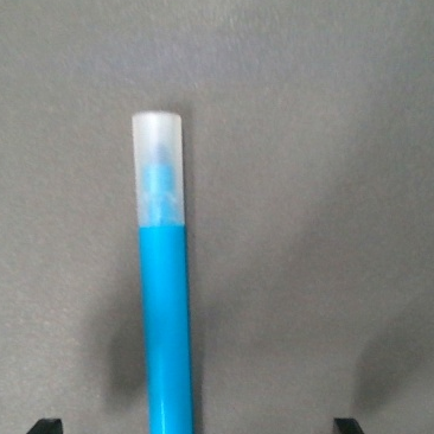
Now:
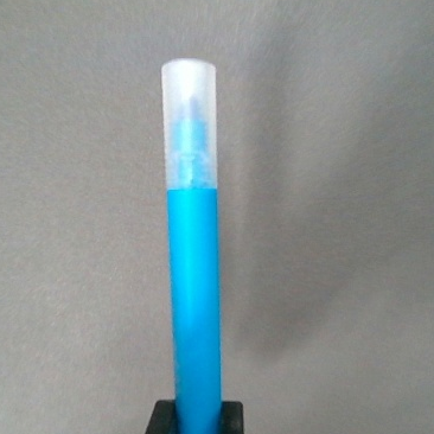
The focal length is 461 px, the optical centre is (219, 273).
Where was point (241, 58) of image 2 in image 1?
[207, 30]
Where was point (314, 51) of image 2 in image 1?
[300, 19]
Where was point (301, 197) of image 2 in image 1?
[288, 205]
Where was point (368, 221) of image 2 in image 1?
[374, 234]
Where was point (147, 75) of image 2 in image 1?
[89, 55]
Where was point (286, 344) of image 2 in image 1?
[274, 390]
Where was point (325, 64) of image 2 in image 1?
[314, 35]
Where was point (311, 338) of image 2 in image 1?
[305, 382]
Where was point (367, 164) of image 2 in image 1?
[371, 161]
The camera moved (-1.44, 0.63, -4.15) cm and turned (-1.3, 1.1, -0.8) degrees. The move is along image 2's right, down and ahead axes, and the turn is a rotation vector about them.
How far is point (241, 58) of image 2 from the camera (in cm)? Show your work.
Same point in image 1: (207, 30)
Lens distortion: small
Corrected for the turn = (207, 30) rotated by (1.3, -1.1, 0.8) degrees = (201, 16)
Disparity in y = 16 - 58 = -42 px
Pixels from centre = 16 - 273 = -257 px
Depth = (focal length * move down - pixels from centre * move ahead) / disparity = (461 * 0.63 - (-257) * (-4.15)) / (-42) = (290.43 - 1066.55) / (-42) = -776.12 / (-42) = 18.5 cm
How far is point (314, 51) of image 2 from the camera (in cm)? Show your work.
Same point in image 1: (300, 19)
Lens distortion: small
Corrected for the turn = (300, 19) rotated by (1.3, -1.1, 0.8) degrees = (296, 7)
Disparity in y = 7 - 51 = -44 px
Pixels from centre = 7 - 273 = -266 px
Depth = (focal length * move down - pixels from centre * move ahead) / disparity = (461 * 0.63 - (-266) * (-4.15)) / (-44) = (290.43 - 1103.9) / (-44) = -813.47 / (-44) = 18.5 cm
